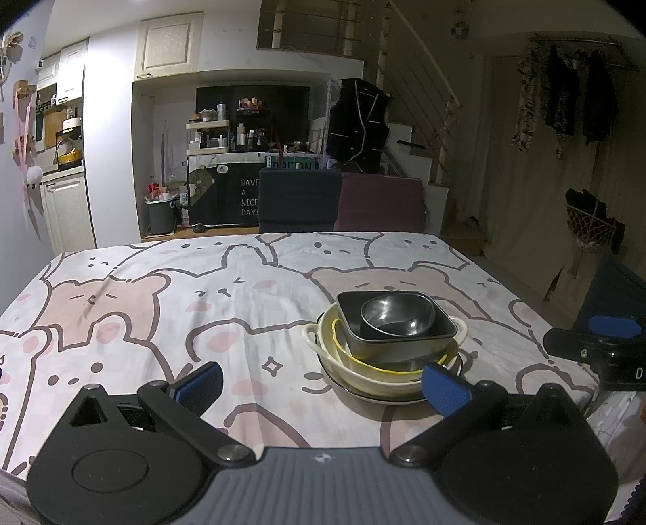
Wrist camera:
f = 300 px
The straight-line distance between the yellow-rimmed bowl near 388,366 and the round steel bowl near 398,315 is 9.2 cm.
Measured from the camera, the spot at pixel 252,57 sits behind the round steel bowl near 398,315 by 116.8 cm.
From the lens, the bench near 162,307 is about 49.0 cm away.
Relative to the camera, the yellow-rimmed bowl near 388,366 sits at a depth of 32.5 cm.
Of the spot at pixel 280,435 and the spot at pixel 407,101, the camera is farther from the spot at pixel 407,101.
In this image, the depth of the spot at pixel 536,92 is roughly 140.4 cm.
